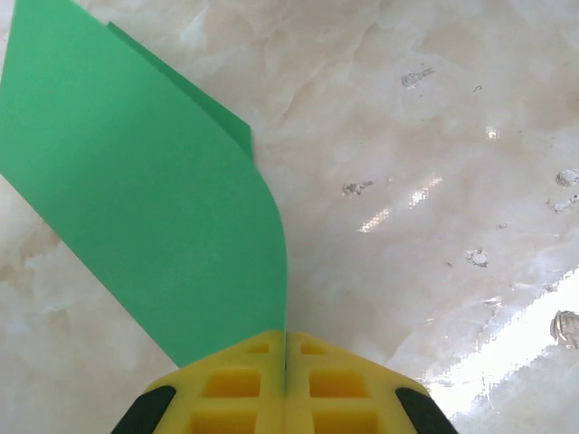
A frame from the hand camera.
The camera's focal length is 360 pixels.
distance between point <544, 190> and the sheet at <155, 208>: 6 in
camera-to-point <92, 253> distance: 6 in
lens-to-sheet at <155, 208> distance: 6 in
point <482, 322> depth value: 5 in
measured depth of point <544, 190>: 5 in
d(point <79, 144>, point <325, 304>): 5 in
